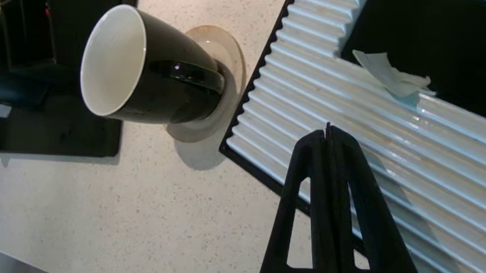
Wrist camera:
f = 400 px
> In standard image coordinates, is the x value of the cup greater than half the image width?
no
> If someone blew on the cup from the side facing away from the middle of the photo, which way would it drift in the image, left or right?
right
